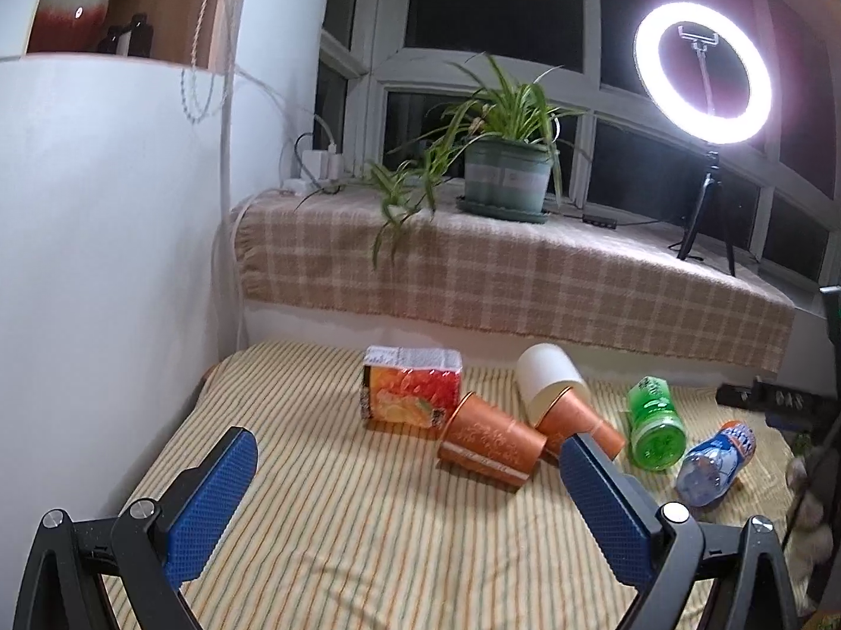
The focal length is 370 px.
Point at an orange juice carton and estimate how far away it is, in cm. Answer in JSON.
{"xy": [413, 390], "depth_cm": 33.9}
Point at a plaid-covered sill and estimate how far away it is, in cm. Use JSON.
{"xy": [523, 274], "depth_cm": 42.7}
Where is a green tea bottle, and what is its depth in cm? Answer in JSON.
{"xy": [655, 423], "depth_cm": 30.4}
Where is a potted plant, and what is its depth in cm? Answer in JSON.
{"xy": [508, 176], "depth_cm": 46.8}
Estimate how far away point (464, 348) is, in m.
0.48
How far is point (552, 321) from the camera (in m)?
0.45
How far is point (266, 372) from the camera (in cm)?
44.1
